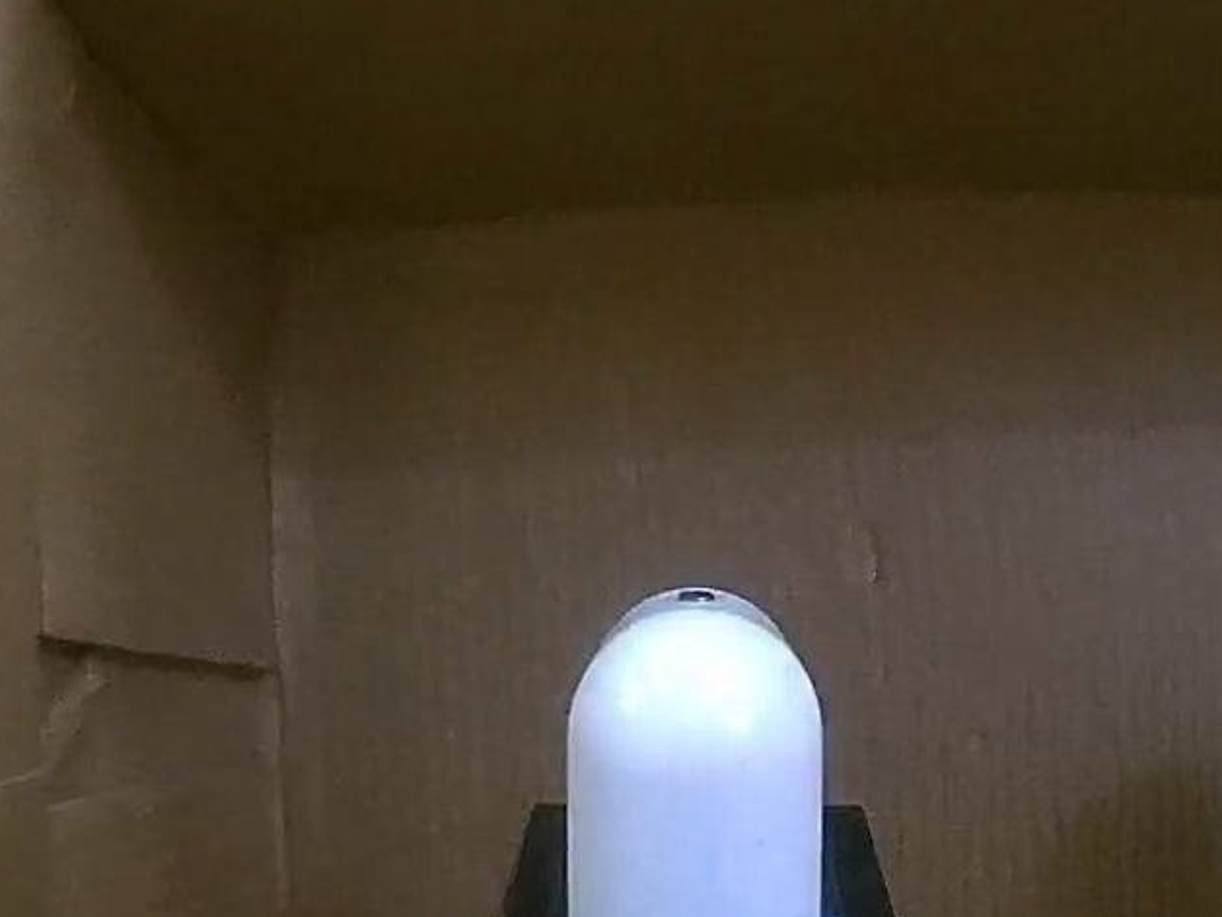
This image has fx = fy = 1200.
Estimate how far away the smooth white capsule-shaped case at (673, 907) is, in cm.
9.4
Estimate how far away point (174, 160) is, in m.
0.163
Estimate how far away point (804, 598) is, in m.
0.203
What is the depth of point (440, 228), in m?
0.213
